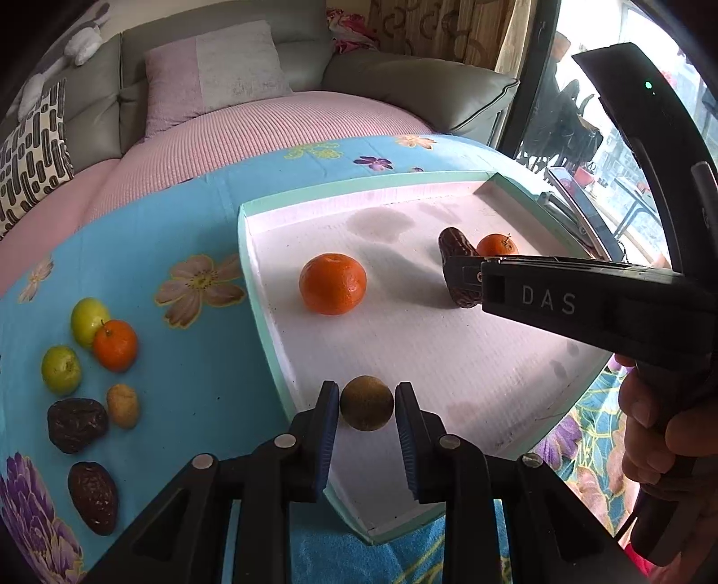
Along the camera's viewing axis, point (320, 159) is 30 centimeters out.
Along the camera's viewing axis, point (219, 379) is 14 centimeters out.
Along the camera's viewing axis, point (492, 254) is 18 centimeters out.
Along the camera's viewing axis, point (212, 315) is 16 centimeters out.
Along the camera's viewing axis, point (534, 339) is 17 centimeters out.
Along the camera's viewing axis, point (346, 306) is 15 centimeters out.
